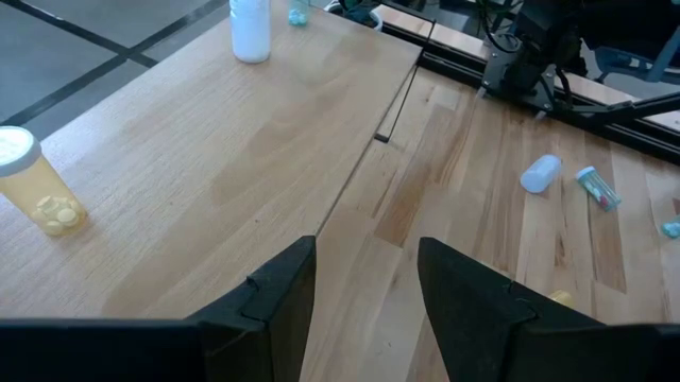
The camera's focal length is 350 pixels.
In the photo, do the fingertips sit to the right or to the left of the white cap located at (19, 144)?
right
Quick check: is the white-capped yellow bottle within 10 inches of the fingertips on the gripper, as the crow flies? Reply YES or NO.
YES
